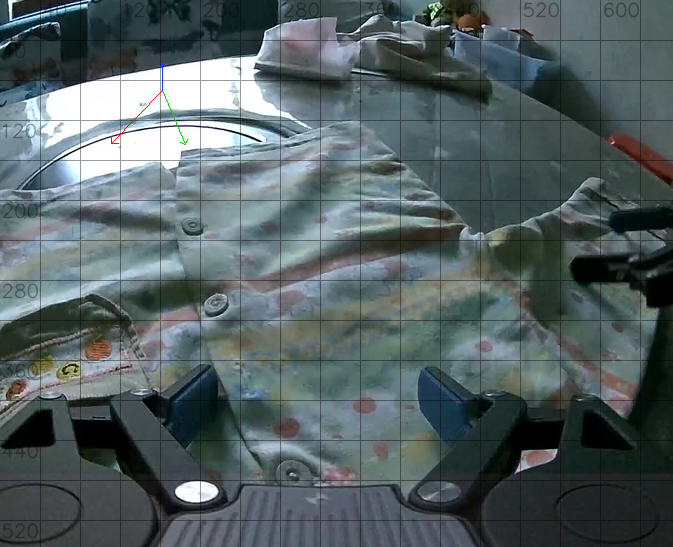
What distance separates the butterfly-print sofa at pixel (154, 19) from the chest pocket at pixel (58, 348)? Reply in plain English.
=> Roughly 176.8 cm.
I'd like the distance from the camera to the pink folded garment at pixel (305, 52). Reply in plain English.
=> Somewhere near 47.7 cm.
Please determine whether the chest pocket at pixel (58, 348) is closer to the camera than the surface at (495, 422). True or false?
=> false
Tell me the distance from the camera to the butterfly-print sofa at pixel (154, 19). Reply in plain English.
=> The camera is 138.6 cm from the butterfly-print sofa at pixel (154, 19).
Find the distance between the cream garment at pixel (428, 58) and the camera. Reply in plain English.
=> The depth is 57.2 cm.
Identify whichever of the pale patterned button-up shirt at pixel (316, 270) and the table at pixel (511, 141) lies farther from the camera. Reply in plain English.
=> The more distant is the table.
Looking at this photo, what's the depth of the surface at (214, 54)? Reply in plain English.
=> The depth is 159.5 cm.
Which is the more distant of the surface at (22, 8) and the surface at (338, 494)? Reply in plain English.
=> It would be the surface at (22, 8).
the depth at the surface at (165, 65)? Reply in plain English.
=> 147.8 cm.
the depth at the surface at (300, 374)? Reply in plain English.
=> I'd estimate 16.8 cm.
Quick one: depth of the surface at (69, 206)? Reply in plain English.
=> Depth: 24.6 cm.
